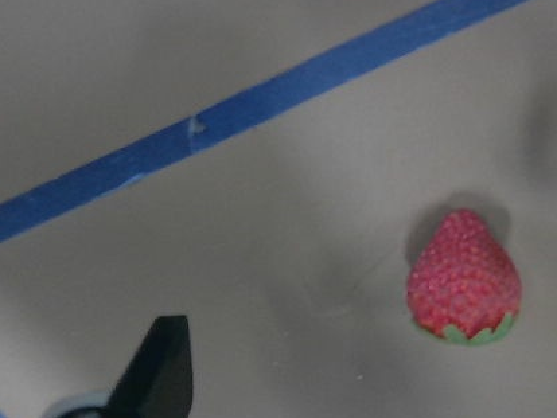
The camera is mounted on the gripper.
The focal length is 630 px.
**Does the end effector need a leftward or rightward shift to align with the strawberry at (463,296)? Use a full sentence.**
For alignment with the strawberry at (463,296), the direction of travel is right.

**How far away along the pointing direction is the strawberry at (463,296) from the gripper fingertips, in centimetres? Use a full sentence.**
The remaining forward travel before the fingers are even with the strawberry at (463,296) is 0.8 centimetres.

